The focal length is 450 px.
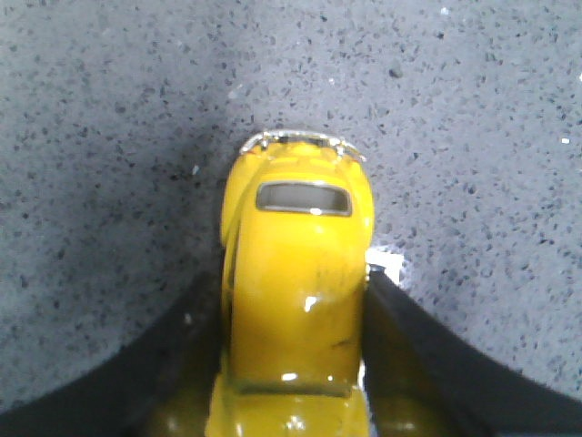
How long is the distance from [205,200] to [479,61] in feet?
0.345

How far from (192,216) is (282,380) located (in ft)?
0.205

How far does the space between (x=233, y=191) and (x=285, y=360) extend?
1.81 inches

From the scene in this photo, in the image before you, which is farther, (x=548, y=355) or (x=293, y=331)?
(x=548, y=355)

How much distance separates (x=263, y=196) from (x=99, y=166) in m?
0.062

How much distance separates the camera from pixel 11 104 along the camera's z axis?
144 millimetres

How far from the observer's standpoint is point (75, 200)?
143 mm

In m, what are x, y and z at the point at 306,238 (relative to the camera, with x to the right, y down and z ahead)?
(0.004, 0.009, 0.109)

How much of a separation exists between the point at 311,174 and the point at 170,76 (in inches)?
2.47

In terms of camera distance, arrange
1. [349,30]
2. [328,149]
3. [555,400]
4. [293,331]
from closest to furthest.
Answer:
[555,400]
[293,331]
[328,149]
[349,30]

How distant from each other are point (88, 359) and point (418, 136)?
5.04 inches

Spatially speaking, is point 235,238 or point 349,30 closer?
point 235,238

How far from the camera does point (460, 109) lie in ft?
0.505

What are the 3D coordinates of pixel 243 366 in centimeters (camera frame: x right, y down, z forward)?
(-1.1, 3.8, 10.4)

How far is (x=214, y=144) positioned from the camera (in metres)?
0.147

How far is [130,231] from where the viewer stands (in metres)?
0.143

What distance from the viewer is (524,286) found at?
15.1cm

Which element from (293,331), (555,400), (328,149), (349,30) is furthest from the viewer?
(349,30)

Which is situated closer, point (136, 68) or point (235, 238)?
point (235, 238)

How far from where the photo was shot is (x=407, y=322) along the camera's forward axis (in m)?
0.087

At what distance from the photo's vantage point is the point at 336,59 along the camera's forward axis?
0.499ft

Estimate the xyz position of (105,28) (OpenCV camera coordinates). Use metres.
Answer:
(-0.060, -0.056, 0.148)

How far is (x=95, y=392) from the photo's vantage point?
0.200 feet
